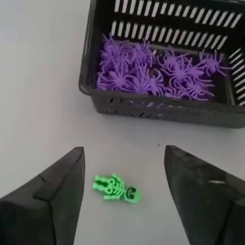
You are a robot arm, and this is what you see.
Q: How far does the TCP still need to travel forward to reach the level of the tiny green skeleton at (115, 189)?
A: 41 millimetres
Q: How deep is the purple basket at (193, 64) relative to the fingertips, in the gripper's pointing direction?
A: 130 millimetres
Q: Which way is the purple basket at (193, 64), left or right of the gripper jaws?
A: right
